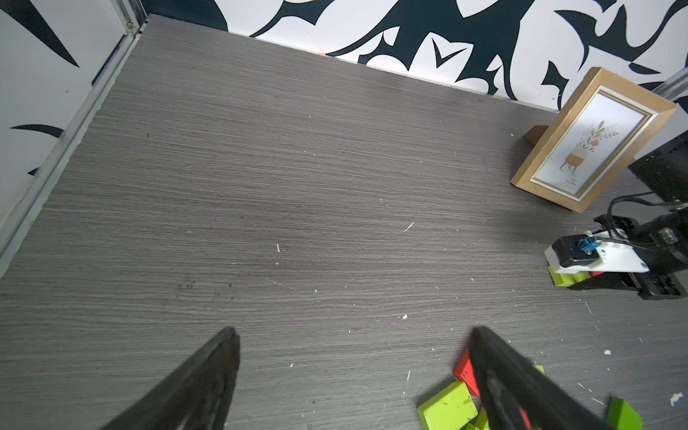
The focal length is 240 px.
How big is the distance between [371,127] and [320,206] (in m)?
0.182

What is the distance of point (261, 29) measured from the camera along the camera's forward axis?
47.3 cm

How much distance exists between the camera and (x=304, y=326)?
10.51 inches

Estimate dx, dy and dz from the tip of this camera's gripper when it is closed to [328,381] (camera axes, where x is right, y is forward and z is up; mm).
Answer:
(-23, 155, -120)

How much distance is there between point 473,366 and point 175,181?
1.159 feet

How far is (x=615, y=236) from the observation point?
297mm

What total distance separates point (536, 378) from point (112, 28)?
0.666m

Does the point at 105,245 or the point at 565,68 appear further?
the point at 565,68

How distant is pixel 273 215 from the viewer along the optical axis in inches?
12.42

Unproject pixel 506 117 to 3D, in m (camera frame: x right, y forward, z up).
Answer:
(0.362, 0.555, 0.192)

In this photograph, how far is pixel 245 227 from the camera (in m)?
0.299

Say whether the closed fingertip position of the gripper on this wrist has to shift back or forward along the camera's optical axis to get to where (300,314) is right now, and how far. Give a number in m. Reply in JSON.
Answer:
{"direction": "forward", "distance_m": 0.176}

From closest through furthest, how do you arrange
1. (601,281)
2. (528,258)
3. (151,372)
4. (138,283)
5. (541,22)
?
(151,372), (138,283), (601,281), (528,258), (541,22)

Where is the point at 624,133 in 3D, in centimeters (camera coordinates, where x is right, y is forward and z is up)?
(44.8, 39.0, 11.1)

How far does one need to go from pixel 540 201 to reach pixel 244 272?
520 mm

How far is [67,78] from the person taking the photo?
34.8 cm

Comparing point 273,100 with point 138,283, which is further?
point 273,100

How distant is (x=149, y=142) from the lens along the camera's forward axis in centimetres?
32.0

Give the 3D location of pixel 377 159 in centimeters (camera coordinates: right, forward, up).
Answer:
(4.6, 40.3, 7.4)

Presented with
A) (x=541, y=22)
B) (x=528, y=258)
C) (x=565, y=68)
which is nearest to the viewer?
(x=528, y=258)

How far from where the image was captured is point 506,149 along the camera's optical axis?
1.642ft

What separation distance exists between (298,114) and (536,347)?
0.476 metres

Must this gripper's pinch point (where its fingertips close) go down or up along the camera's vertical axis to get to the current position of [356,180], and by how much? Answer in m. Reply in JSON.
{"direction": "up", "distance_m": 0.089}

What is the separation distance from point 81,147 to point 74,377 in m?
0.243

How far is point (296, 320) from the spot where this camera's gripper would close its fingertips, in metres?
0.195

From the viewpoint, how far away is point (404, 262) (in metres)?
0.331

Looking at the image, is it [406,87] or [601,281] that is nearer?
[601,281]
